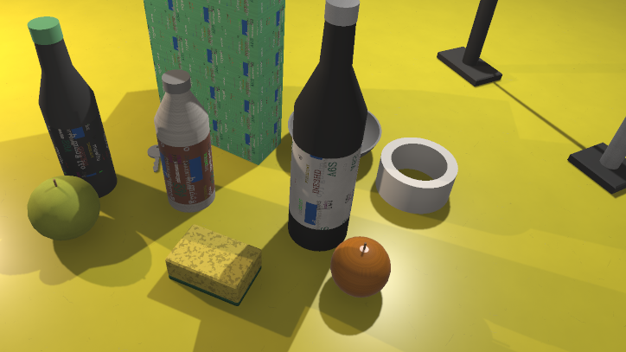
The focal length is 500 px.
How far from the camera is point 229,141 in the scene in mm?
717

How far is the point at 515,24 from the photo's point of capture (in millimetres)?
1120

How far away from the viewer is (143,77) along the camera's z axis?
86.4cm

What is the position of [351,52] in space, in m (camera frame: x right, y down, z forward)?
(0.035, -0.114, 0.458)

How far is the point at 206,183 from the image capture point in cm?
62.4

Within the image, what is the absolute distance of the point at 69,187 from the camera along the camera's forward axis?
0.565m

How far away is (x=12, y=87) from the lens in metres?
0.815

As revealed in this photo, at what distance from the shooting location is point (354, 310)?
0.553 meters

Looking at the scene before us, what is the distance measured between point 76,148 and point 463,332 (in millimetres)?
489

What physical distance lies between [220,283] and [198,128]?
0.570 ft

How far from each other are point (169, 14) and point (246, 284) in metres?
0.351

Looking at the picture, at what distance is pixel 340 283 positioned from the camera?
0.541 metres

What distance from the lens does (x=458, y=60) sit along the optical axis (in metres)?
0.952

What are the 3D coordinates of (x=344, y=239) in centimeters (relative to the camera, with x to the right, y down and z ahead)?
(3.9, 7.9, 62.6)

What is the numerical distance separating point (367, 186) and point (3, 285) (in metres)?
0.454

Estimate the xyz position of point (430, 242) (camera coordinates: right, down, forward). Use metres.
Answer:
(0.148, 0.084, 0.633)
